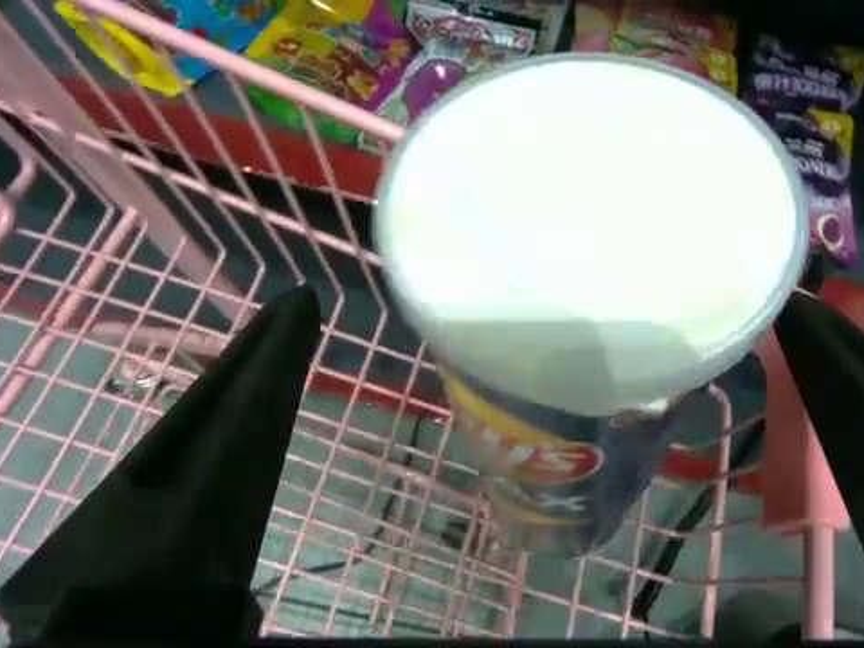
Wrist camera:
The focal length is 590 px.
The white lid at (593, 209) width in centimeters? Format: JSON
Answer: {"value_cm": 6.6}
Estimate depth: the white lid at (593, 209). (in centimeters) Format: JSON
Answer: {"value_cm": 9.4}
